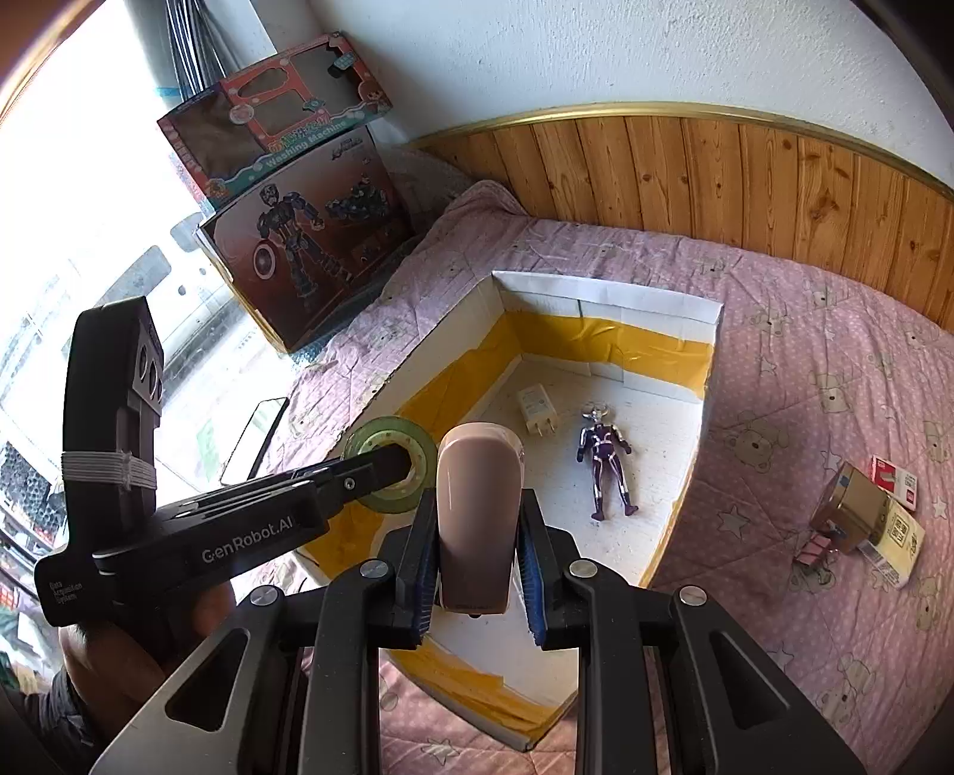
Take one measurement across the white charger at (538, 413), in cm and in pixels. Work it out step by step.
True size ≈ 4.8 cm
Edge pixels: (529, 386), (545, 431)
Apparent size = √((545 - 529)² + (431 - 386)²) = 48 px
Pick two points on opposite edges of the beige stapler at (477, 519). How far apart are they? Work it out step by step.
True size ≈ 2.2 cm
Edge pixels: (437, 517), (518, 521)
Apparent size = √((518 - 437)² + (521 - 517)²) = 81 px
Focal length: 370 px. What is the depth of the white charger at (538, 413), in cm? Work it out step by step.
Distance from the camera = focal length · true size / apparent size = 370 · 4.8 / 48 = 37.0 cm
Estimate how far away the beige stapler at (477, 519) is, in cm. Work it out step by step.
Distance from the camera = focal length · true size / apparent size = 370 · 2.2 / 81 = 10.0 cm
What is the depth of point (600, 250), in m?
0.539
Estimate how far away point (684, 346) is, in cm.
27.4
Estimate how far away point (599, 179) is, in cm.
53.0
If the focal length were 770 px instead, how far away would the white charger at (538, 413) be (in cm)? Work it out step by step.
Distance from the camera = focal length · true size / apparent size = 770 · 4.8 / 48 = 77.0 cm
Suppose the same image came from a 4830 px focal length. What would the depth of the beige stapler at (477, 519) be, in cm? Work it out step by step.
Distance from the camera = focal length · true size / apparent size = 4830 · 2.2 / 81 = 131.2 cm
